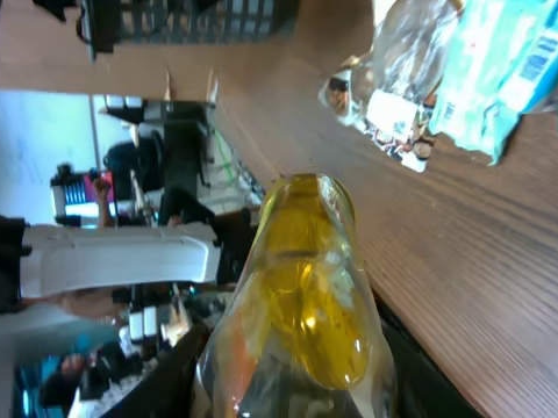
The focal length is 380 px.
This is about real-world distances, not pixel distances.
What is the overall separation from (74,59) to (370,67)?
0.699 m

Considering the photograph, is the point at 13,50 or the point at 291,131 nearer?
the point at 291,131

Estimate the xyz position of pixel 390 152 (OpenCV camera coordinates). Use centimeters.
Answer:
(11.5, -5.8, 38.1)

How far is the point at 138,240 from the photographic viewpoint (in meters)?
0.426

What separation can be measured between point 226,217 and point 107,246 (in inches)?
5.64

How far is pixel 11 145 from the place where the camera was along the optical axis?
4.279 m

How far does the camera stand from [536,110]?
22.8cm

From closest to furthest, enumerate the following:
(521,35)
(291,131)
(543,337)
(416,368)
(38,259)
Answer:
(416,368) < (521,35) < (543,337) < (38,259) < (291,131)

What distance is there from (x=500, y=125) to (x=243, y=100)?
0.604 metres

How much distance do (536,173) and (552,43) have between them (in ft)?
0.323

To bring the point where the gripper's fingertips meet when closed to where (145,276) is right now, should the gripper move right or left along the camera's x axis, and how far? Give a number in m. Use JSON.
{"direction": "left", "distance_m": 0.154}

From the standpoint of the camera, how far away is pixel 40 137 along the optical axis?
436.9cm

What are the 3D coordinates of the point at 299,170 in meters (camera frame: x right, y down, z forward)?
(0.034, -0.062, 0.600)

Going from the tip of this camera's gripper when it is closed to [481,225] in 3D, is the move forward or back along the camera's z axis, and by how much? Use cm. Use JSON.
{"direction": "forward", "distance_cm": 21.6}

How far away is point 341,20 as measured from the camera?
1.530 ft

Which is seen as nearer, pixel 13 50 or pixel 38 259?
pixel 38 259

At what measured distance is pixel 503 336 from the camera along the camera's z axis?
0.300 meters

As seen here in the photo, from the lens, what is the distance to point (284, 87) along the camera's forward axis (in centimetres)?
62.6

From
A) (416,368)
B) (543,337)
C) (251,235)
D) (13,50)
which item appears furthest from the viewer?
(13,50)

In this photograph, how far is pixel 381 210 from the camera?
1.404 ft

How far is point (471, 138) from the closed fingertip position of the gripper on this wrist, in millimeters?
263

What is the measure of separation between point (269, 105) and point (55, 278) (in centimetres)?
44.2

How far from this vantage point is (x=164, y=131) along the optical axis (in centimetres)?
408.6

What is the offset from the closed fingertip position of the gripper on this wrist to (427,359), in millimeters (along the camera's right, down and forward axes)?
(149, 123, 288)

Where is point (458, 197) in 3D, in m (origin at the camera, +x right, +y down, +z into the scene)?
(0.163, -0.010, 0.330)

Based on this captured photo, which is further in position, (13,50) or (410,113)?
(13,50)

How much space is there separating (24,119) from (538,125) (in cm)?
504.5
